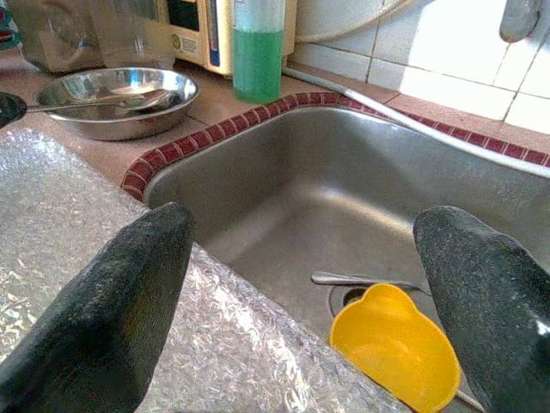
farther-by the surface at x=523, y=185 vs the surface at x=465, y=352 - 11 inches
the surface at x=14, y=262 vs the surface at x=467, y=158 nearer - the surface at x=14, y=262
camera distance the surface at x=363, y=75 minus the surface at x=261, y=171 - 3 inches
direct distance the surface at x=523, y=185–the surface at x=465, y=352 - 14 inches
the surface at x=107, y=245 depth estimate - 3 inches
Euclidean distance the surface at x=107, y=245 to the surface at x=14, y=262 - 6 inches
